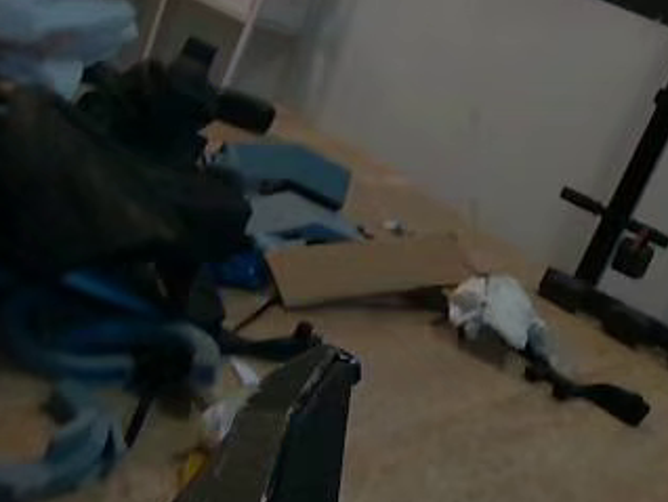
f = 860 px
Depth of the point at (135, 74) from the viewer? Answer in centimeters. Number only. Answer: 55.5
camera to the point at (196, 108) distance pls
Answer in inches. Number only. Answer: 21.4
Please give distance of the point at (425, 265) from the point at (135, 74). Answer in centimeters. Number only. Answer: 21.7
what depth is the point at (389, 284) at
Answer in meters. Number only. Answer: 0.515
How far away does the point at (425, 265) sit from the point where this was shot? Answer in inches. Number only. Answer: 21.3
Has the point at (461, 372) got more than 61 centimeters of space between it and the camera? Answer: no
